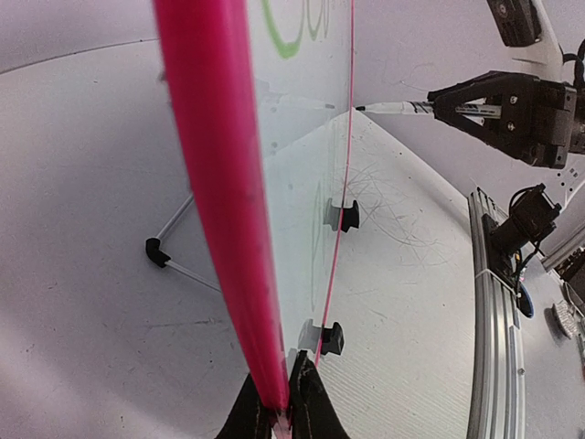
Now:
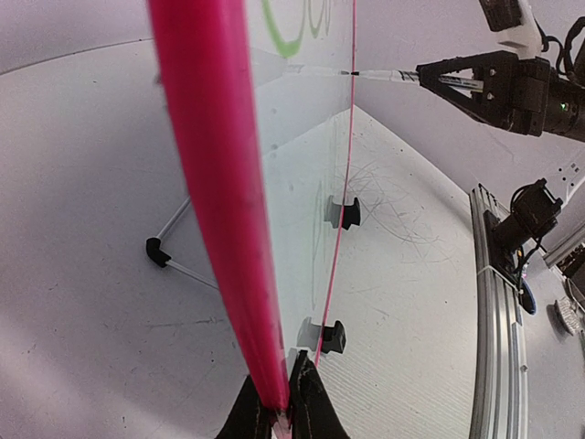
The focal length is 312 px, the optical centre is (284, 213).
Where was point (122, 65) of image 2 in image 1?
[123, 65]
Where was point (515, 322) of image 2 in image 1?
[512, 325]
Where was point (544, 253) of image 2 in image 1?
[542, 257]
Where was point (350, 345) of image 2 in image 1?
[348, 347]
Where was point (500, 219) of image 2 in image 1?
[498, 223]
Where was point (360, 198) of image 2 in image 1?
[359, 200]
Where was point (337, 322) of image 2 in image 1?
[336, 323]
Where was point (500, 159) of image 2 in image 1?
[499, 163]
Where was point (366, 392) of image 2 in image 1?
[364, 394]
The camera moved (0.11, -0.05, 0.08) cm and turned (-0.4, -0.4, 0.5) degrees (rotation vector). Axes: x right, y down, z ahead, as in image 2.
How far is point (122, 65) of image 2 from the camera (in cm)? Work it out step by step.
Match in image 1: (123, 65)
Lens distortion: too large to triangulate
Depth by eye ~ 38.8 cm
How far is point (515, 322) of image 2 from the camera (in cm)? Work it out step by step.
Match in image 1: (512, 325)
Lens distortion: too large to triangulate
Depth by eye ~ 36.5 cm
